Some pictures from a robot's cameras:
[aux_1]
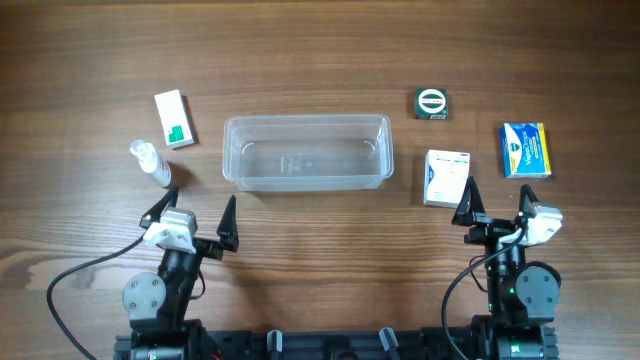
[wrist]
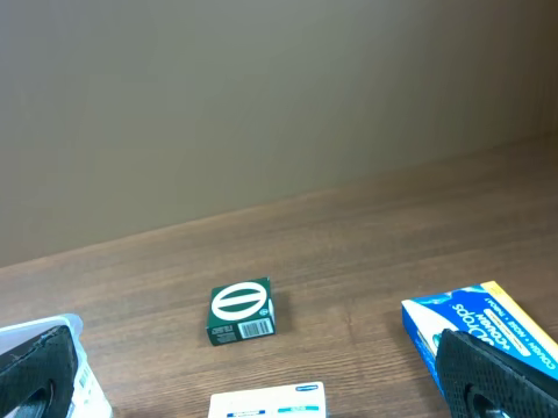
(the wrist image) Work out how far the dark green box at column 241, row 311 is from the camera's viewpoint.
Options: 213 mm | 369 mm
369 mm
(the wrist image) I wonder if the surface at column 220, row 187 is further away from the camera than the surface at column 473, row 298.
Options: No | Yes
Yes
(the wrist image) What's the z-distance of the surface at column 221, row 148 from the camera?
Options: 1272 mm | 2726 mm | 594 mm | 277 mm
594 mm
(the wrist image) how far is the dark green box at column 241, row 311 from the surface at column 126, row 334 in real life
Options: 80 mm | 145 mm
145 mm
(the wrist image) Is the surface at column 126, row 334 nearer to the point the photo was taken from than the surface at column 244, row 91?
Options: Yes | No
Yes
